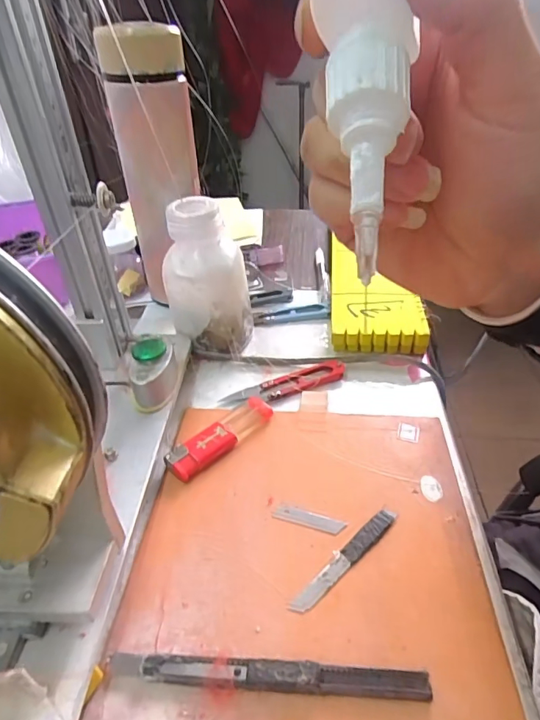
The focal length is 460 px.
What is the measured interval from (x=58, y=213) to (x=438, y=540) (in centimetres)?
30.0

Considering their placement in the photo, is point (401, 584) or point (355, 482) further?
point (355, 482)

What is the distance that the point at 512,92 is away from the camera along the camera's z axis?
5.15 inches

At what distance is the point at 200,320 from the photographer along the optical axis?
37.4 cm

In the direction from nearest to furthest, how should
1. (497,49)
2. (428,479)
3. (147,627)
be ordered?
1. (497,49)
2. (147,627)
3. (428,479)

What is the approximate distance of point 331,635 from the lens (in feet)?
0.700

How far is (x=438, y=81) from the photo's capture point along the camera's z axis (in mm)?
140

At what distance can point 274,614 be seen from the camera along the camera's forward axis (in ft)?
0.729

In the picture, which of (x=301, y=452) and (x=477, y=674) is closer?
(x=477, y=674)

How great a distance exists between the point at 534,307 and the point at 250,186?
1.985 m

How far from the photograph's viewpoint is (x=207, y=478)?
0.956 feet

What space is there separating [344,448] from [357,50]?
23.9cm

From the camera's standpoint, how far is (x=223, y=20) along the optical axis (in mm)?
1519

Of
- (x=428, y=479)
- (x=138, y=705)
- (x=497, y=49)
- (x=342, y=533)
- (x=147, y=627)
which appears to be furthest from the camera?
(x=428, y=479)

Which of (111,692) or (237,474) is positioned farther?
(237,474)

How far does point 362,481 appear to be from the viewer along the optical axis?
0.937 feet

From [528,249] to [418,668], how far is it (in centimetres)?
18.5

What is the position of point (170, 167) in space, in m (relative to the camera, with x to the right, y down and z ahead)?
(-0.083, -0.161, 0.400)

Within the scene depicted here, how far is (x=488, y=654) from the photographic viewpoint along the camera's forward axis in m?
0.203

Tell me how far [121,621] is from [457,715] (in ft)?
0.521

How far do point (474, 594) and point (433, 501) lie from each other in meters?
0.057

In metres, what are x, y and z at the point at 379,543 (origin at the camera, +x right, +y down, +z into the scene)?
(0.061, 0.103, 0.249)

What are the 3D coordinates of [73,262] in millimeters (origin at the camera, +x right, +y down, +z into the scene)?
(-130, -64, 315)
